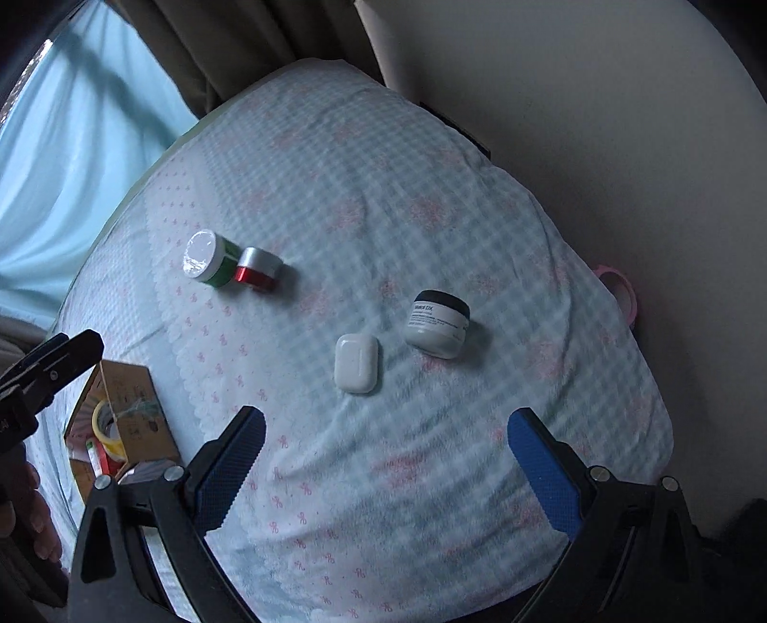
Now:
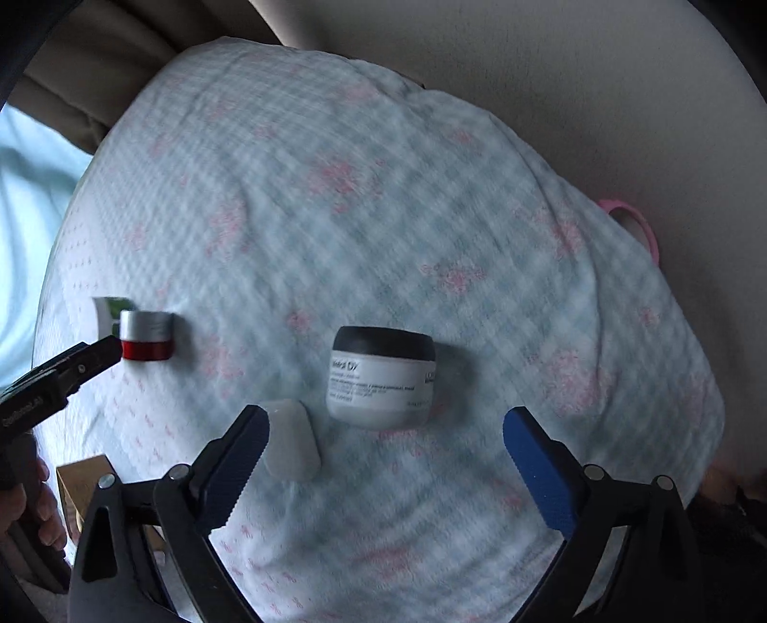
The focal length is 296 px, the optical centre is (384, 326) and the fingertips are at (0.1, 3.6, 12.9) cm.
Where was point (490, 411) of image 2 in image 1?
[494, 366]
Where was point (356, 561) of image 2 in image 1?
[376, 469]
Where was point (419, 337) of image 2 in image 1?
[465, 305]
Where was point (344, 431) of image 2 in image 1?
[399, 362]
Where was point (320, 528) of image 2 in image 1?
[357, 436]
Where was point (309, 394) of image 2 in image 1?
[383, 334]
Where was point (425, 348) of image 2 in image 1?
[466, 312]
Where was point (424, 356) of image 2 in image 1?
[465, 315]
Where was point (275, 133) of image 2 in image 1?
[391, 168]
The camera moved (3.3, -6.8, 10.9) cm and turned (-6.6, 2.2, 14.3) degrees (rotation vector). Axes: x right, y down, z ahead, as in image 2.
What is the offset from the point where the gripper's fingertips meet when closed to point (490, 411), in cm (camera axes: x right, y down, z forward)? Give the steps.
In image 1: (494, 366)
Lens distortion: small
With the camera's turn undone = (494, 366) rotated by (6.6, -2.2, -14.3) degrees = (483, 305)
Shift in y = 305 - 411 = -106 px
Pixels from centre = 305 - 326 = -21 px
Depth = (focal length * move down - pixels from centre * move ahead) / shift = (296 * (-6.8) - (-21) * 10.9) / (-106) = (-2012.8 - (-228.9)) / (-106) = -1783.9 / (-106) = 16.8 cm
Right of the camera ~ 6.5 cm
Down from the camera ~ 5.2 cm
Offset = (right, down, depth) - fingertips = (6.5, 5.2, 16.8) - (0.1, 3.6, 12.9) = (6.4, 1.6, 3.9) cm
If I closed now, would that point be between the fingertips? no
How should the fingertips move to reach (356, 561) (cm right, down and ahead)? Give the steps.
In image 1: (376, 469)
Lens distortion: too large to triangulate
Depth ~ 16.8 cm
Right of the camera ~ -2.1 cm
Down from the camera ~ 17.6 cm
Offset = (right, down, depth) - fingertips = (-2.1, 17.6, 16.8) - (0.1, 3.6, 12.9) = (-2.2, 14.0, 3.9) cm
If I closed now, would that point be between the fingertips? no
